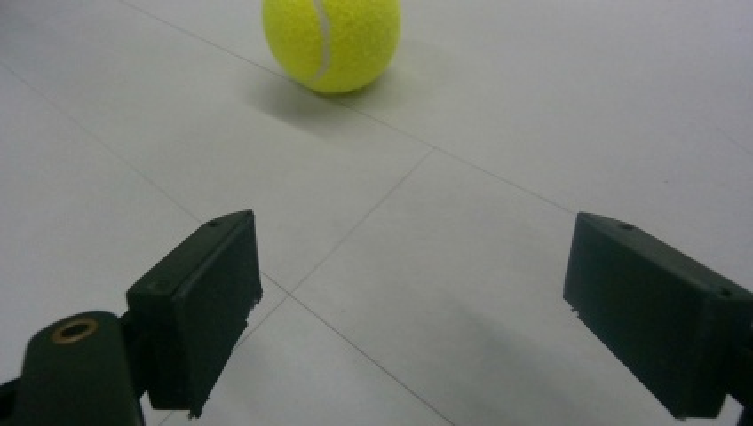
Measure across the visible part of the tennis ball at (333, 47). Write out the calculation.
Physical size ≈ 5.9 cm
Opposite edges: (269, 47), (396, 47)
Size in pixels = 396 - 269 = 127 px
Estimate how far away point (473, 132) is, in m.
0.184
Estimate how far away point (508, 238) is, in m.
0.146
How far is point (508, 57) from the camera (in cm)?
22.2
